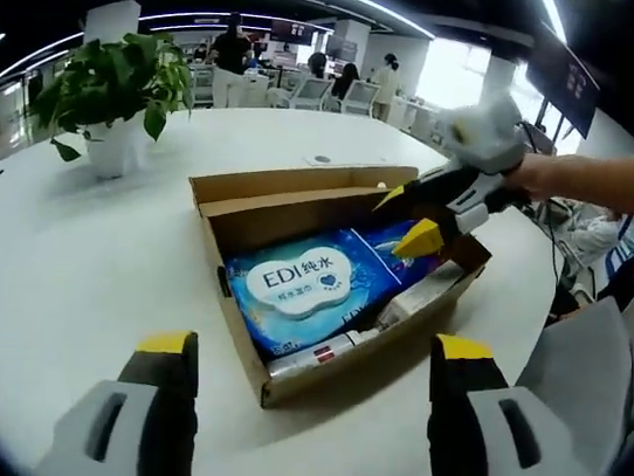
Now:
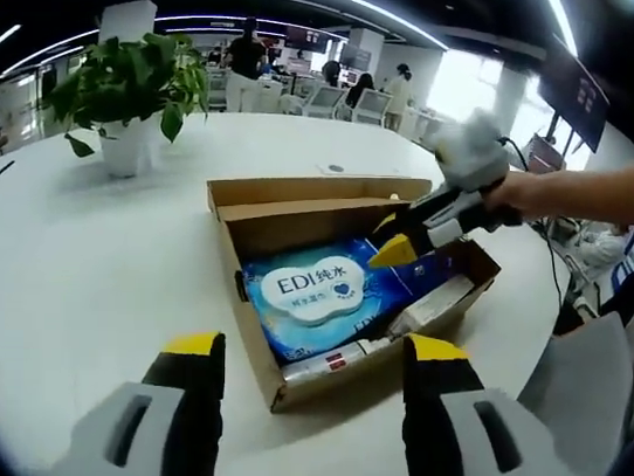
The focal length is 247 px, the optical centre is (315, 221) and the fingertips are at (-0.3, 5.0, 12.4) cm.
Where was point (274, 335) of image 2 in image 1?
[261, 329]
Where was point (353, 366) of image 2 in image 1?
[341, 358]
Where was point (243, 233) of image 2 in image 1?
[226, 228]
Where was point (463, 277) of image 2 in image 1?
[453, 265]
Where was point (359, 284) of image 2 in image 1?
[346, 274]
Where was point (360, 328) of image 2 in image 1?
[348, 319]
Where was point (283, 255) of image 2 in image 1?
[268, 249]
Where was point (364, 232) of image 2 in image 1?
[350, 221]
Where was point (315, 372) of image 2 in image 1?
[302, 366]
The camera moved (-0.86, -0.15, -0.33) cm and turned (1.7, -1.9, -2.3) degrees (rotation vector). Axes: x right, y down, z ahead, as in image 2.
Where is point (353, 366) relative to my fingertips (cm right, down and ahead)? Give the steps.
Match in image 1: (341, 358)
Lens distortion: too large to triangulate
Estimated depth: about 14.5 cm
Right of the camera: about 2.6 cm
Down from the camera: about 9.8 cm
From the fingertips = (right, down, depth) - fingertips = (2.6, 9.8, 14.5) - (-0.3, 5.0, 12.4) = (2.9, 4.8, 2.1) cm
Is that point where the fingertips would close? no
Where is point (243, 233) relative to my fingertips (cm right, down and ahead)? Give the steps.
Match in image 1: (226, 228)
Lens distortion: small
Corrected for the turn = (226, 228) rotated by (-1.7, 1.9, 2.3) degrees = (235, 232)
Shift in x = 235 - 243 = -8 px, too small to triangulate
Estimated depth: about 22.7 cm
Right of the camera: about -6.8 cm
Down from the camera: about 1.1 cm
From the fingertips = (right, down, depth) - fingertips = (-6.8, 1.1, 22.7) - (-0.3, 5.0, 12.4) = (-6.5, -3.9, 10.3) cm
Is that point where the fingertips would close? no
